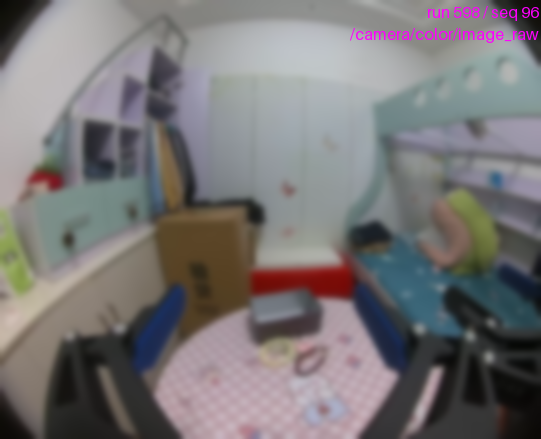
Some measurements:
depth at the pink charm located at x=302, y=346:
376 millimetres.
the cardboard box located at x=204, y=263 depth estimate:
1019 millimetres.
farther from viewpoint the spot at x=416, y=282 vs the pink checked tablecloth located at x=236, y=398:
The spot at x=416, y=282.
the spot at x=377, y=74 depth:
1390 millimetres.
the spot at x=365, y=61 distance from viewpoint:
1356 millimetres.
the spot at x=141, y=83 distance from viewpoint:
838 millimetres.
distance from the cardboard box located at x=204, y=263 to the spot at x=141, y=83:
1136 millimetres.
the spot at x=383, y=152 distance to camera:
1553 millimetres.
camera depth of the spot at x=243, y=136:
1548 millimetres.
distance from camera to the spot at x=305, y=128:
1540 millimetres.
